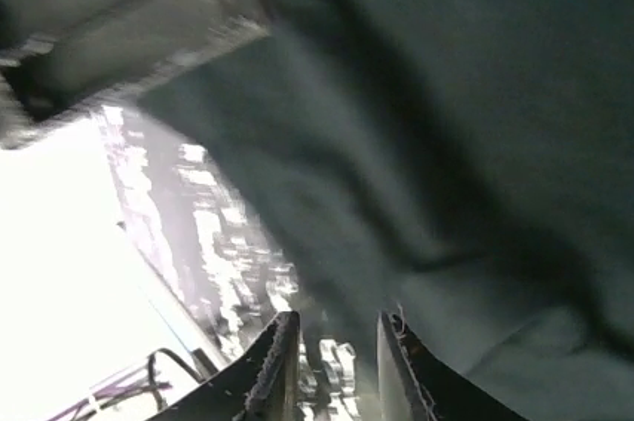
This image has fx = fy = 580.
Relative to the gripper, how far over to the left or right is the black fabric @ (x=518, y=122), in cm? Tell me briefly.
Probably 4.9 centimeters right.
What is the depth value of the black fabric @ (x=518, y=122), in cm? Tell me briefly.
15.8 centimeters.
